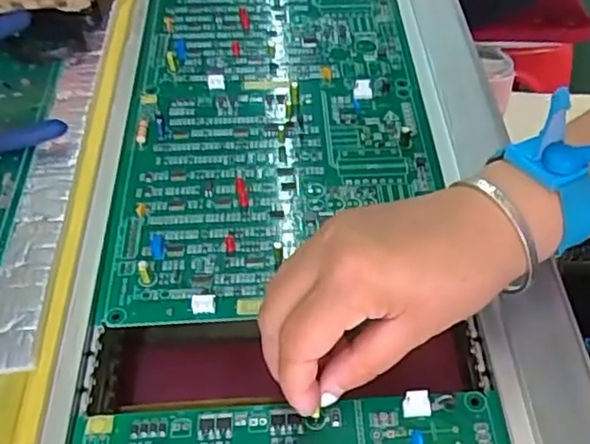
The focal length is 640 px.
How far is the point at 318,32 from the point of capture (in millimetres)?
486

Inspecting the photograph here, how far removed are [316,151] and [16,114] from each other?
7.01 inches

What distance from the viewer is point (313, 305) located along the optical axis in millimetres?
249

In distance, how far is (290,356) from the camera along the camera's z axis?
25.4 cm

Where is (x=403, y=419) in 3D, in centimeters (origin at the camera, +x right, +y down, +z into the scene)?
(4.9, 8.9, 28.2)

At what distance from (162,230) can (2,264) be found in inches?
3.15

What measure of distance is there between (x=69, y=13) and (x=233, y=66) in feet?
0.360

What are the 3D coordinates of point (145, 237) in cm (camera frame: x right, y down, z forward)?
(-8.1, 0.9, 35.5)

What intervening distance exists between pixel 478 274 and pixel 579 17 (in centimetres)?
87.7

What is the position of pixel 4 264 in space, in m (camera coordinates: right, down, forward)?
(-0.140, 0.021, 0.322)

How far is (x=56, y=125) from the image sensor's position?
369 mm

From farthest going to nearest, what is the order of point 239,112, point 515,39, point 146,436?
1. point 515,39
2. point 239,112
3. point 146,436

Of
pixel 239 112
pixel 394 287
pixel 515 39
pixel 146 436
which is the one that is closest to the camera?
pixel 394 287

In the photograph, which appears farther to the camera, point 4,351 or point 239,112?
point 239,112

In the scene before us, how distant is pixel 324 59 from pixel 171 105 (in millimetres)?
113

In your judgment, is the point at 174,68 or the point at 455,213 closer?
the point at 455,213

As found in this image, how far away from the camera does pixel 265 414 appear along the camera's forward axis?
286mm

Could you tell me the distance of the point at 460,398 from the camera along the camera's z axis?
0.289 m

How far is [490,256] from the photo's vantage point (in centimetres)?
25.5

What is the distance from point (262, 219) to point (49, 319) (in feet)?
0.402

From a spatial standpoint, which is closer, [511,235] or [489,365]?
[511,235]

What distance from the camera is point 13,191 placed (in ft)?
1.166

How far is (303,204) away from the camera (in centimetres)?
37.0
